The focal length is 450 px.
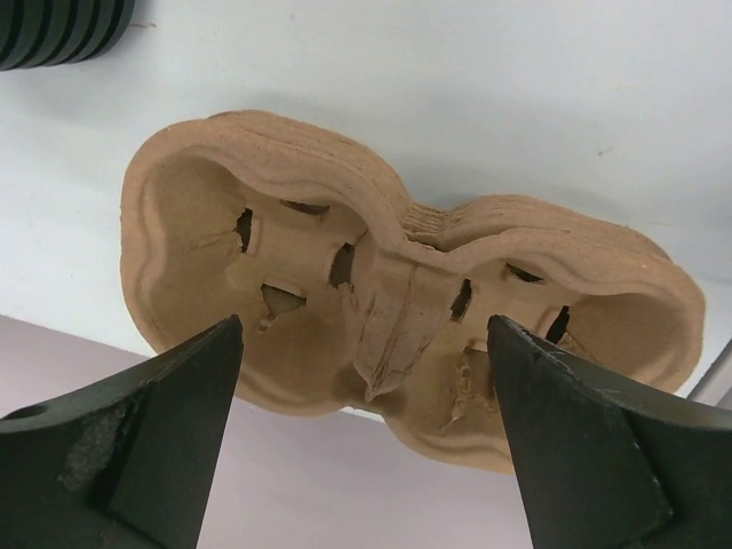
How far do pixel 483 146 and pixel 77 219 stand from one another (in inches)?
10.12

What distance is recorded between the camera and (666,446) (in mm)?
62

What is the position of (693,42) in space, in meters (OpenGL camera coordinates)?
(0.115, 0.083, -0.157)

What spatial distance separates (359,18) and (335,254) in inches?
3.80

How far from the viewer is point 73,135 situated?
9.87 inches

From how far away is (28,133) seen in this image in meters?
0.259

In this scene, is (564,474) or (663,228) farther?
(663,228)

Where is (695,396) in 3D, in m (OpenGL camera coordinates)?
(0.176, -0.064, -0.238)

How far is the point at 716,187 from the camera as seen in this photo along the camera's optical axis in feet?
0.591

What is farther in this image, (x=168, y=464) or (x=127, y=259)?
(x=127, y=259)

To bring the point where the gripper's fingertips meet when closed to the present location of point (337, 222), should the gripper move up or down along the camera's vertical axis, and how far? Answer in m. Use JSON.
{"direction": "up", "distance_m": 0.040}

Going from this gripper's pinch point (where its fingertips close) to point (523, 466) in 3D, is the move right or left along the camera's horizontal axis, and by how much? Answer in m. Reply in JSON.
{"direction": "right", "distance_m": 0.043}

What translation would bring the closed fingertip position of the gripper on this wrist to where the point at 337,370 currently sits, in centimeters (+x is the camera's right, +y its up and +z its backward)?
(-1.1, -1.8, -2.7)

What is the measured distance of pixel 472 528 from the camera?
1.023 feet

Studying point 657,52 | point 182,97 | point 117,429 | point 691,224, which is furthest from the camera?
point 182,97

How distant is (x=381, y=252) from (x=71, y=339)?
34.3 centimetres

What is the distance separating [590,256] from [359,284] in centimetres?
7.9

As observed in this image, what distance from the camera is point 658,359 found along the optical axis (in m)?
0.156

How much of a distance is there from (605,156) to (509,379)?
112 millimetres

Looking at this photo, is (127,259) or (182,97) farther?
(182,97)

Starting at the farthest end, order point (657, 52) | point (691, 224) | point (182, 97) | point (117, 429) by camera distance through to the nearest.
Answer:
1. point (182, 97)
2. point (691, 224)
3. point (657, 52)
4. point (117, 429)

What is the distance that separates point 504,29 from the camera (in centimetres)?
16.9

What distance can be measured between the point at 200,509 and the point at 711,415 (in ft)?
0.372

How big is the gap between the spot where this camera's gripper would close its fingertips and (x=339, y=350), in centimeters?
3.8

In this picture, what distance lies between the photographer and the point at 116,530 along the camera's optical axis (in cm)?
7.7

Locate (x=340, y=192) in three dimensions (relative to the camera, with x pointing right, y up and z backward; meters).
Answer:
(-0.010, 0.027, -0.143)

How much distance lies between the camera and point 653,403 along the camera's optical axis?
79mm
